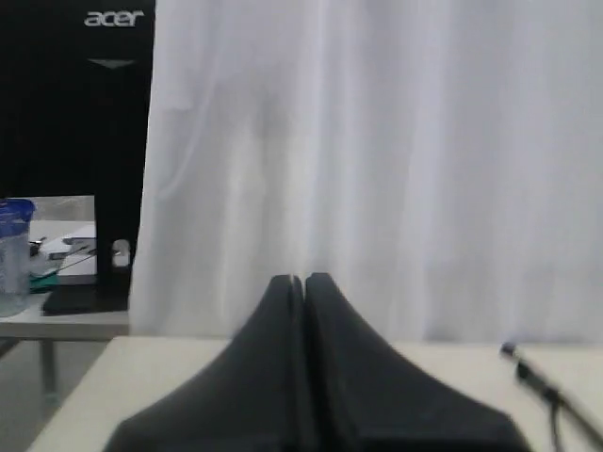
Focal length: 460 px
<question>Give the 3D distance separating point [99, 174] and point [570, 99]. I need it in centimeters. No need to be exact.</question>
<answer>It's about 72 centimeters.</answer>
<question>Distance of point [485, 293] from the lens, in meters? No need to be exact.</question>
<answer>Estimated at 0.74 meters.</answer>
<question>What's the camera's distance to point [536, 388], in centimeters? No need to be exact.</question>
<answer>It's 63 centimeters away.</answer>
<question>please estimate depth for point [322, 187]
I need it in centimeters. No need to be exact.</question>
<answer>Depth: 69 centimeters.</answer>
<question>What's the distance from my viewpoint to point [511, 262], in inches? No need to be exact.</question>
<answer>The camera is 29 inches from point [511, 262].</answer>
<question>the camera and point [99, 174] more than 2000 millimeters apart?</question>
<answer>No</answer>
